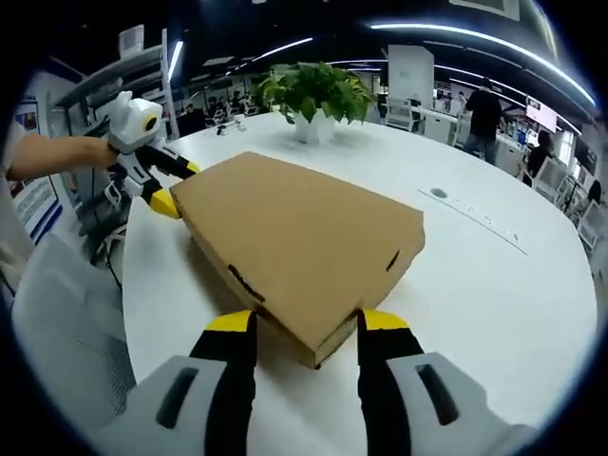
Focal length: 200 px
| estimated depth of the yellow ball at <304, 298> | no yellow ball in this image |
| potted green plant (x, y) | <313, 91> |
| measured distance the box at <304, 237> to the surface at <294, 188> | 7.4 centimeters |
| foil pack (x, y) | not in this picture |
